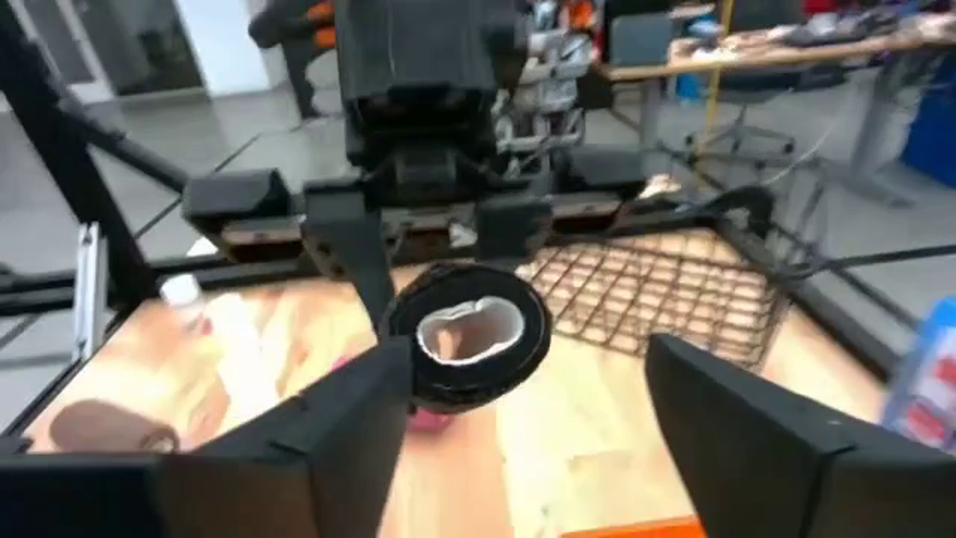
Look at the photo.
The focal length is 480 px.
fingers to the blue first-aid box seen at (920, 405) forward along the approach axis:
12.9 cm.
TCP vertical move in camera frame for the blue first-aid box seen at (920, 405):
Down.
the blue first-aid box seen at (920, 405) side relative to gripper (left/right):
Right.
